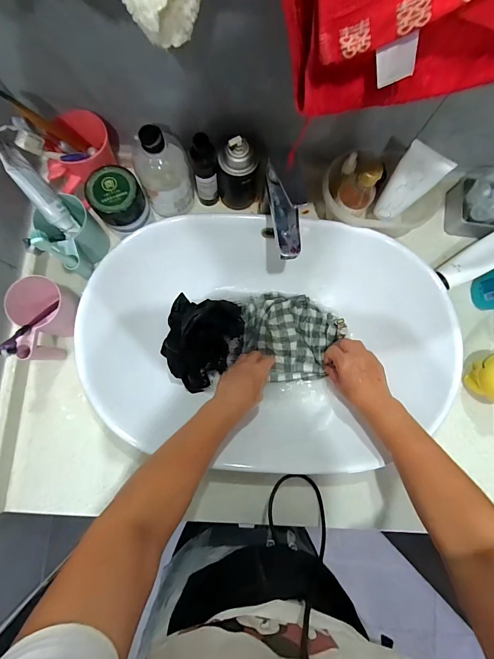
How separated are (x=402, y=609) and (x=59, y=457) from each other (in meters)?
1.221

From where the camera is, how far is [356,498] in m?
0.511

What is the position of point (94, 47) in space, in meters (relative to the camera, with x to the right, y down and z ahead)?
(-0.189, -0.350, 0.400)

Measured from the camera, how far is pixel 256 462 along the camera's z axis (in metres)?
0.493

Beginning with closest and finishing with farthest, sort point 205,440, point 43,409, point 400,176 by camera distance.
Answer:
point 205,440 < point 400,176 < point 43,409

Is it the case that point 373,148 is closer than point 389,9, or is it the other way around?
point 389,9

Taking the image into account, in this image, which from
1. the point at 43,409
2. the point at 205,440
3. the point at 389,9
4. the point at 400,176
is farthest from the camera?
the point at 43,409

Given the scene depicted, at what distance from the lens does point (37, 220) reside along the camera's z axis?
45.5 centimetres

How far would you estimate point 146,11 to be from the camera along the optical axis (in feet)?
0.650

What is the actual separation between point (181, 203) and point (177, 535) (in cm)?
84.3

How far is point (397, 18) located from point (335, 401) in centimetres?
49.2

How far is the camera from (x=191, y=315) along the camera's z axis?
55.1cm

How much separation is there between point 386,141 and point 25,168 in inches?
20.92

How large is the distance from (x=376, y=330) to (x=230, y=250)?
302 mm

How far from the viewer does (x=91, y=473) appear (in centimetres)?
50.5

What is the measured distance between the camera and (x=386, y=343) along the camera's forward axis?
0.585 metres

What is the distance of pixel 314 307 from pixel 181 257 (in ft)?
0.847

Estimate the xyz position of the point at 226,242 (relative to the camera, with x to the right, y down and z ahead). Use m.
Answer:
(-0.036, -0.151, 0.563)

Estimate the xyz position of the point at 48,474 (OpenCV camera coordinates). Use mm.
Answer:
(-312, 228, 508)

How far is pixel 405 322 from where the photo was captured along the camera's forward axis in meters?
0.553

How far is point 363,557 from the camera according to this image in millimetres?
1158

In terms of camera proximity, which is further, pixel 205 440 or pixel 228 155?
pixel 228 155

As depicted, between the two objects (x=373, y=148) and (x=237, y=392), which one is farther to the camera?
(x=373, y=148)
